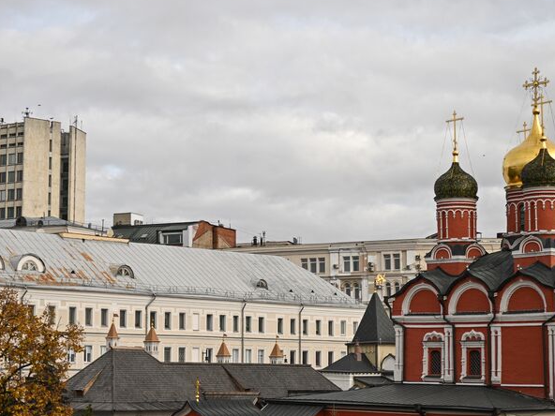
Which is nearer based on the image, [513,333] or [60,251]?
[513,333]

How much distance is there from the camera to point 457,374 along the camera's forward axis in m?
48.6

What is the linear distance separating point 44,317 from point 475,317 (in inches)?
1149

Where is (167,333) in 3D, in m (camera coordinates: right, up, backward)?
(-7.73, -8.78, -75.57)

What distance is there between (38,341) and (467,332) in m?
30.3

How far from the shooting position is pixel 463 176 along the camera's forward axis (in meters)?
55.9

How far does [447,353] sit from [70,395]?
17.2 m

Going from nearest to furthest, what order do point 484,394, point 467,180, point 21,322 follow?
point 21,322
point 484,394
point 467,180

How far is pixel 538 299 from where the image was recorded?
46.0 meters

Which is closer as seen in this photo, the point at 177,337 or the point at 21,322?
the point at 21,322

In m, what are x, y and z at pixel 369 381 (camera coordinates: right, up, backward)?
(5.37, -10.16, -63.61)

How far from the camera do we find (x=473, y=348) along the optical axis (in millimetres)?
48176

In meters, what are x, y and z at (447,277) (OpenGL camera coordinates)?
(7.96, -3.28, -51.38)

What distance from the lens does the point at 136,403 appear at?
1976 inches

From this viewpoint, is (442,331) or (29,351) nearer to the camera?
(29,351)

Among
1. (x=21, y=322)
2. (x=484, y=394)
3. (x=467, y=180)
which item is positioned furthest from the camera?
(x=467, y=180)

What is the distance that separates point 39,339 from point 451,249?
35259 millimetres

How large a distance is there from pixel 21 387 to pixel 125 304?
53.0 m

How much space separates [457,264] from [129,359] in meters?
16.8

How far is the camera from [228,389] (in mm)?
56964

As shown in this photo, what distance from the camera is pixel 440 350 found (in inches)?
1958

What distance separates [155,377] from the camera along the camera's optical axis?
5285cm

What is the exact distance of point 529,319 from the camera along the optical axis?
4608cm
